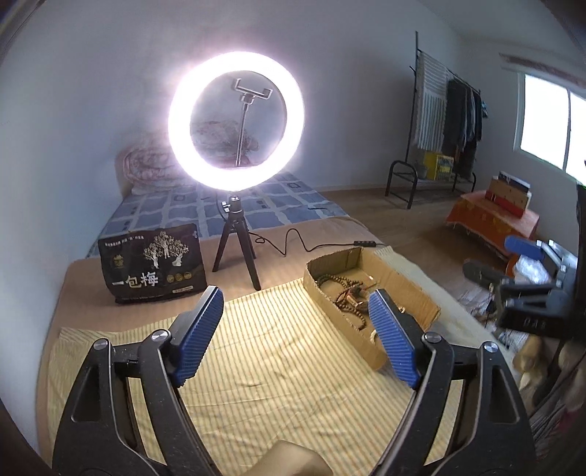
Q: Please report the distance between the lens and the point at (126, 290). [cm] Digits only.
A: 37.1
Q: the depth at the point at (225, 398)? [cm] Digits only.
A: 25.6
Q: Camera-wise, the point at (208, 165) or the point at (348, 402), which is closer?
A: point at (348, 402)
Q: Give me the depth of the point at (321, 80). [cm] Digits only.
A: 152.2
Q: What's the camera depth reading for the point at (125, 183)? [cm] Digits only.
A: 93.7
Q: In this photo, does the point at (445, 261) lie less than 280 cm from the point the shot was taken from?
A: Yes
